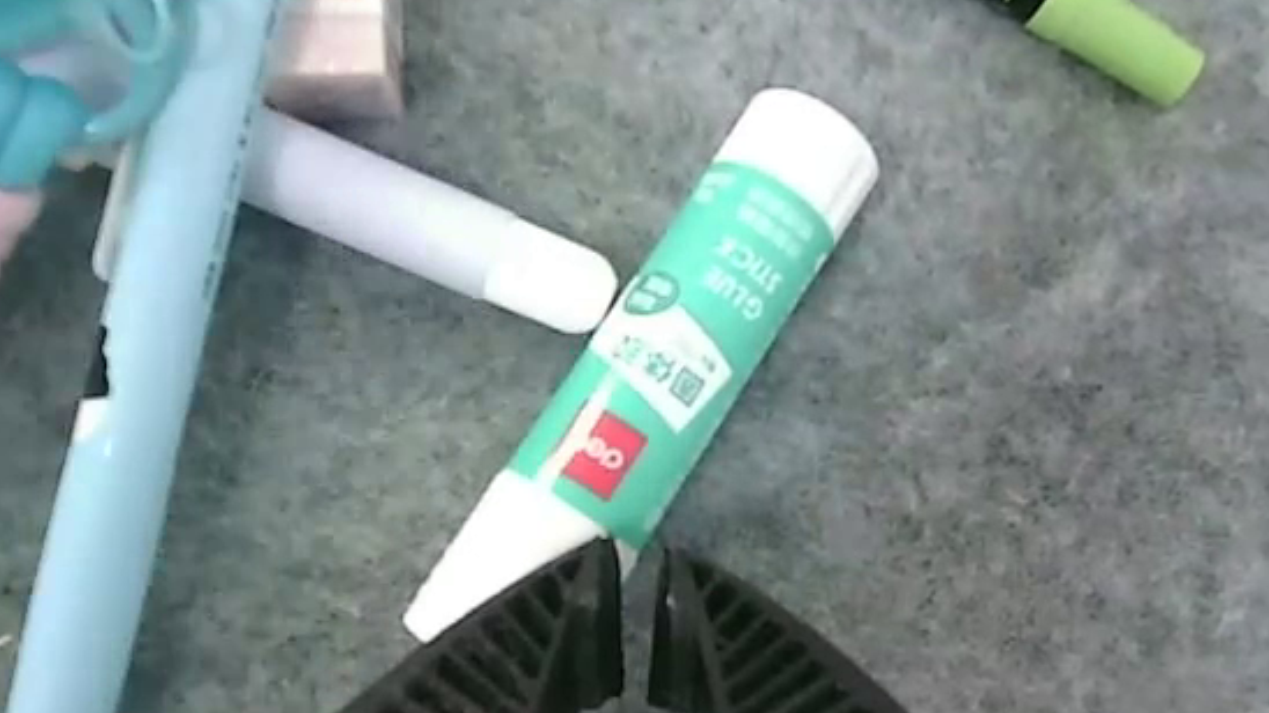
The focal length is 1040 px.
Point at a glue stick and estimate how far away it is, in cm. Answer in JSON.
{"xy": [688, 353], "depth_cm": 12.9}
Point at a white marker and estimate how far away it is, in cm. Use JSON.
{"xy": [420, 225], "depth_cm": 13.0}
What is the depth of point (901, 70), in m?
0.15
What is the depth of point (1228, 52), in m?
0.16
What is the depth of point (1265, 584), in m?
0.15
